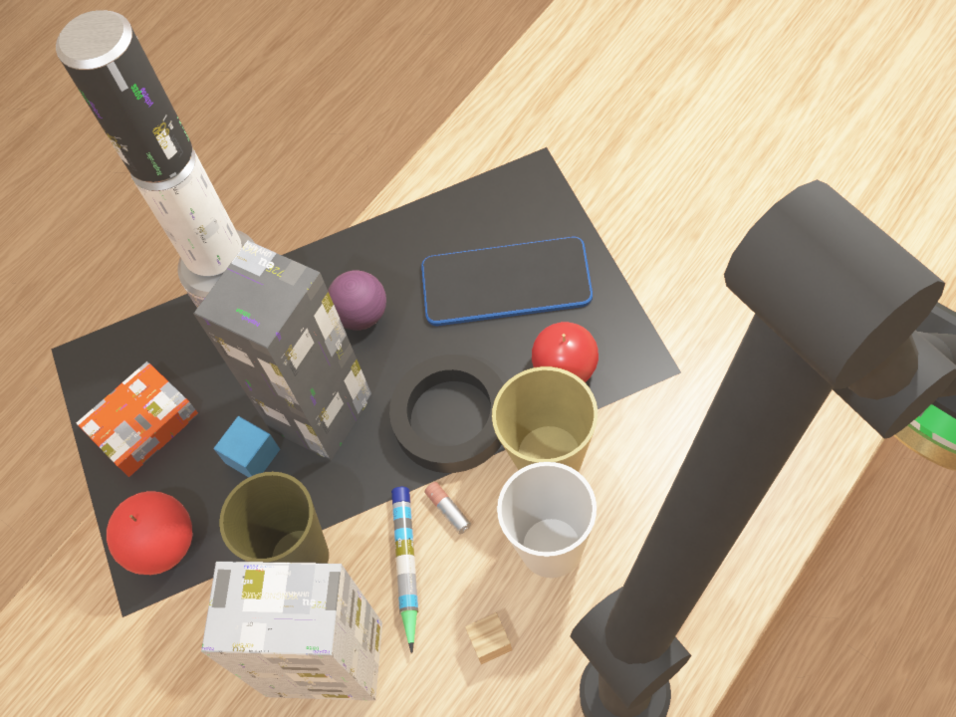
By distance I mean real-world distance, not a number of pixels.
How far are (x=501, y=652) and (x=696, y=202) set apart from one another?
1.584 feet

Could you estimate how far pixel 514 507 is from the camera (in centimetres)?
88.3

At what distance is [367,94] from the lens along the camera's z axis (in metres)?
2.26

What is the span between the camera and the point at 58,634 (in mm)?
935

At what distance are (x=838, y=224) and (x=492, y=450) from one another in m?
0.60

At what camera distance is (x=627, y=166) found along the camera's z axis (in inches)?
43.57

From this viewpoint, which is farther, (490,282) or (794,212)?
(490,282)

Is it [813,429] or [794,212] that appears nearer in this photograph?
[794,212]

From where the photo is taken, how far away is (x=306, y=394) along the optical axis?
885 mm

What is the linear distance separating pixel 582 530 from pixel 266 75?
1.69m

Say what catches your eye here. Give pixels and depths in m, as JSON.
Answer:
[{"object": "cup", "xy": [273, 522], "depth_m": 0.927}]

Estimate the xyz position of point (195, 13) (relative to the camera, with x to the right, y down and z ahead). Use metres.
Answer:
(-0.631, -0.771, 2.423)

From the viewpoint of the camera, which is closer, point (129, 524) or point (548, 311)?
point (129, 524)

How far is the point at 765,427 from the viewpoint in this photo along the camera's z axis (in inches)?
17.79

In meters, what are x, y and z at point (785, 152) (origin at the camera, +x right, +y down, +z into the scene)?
(0.310, -0.208, 1.096)

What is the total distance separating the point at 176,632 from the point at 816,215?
0.71 meters

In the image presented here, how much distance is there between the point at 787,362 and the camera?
16.48 inches

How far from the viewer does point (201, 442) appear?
3.306ft
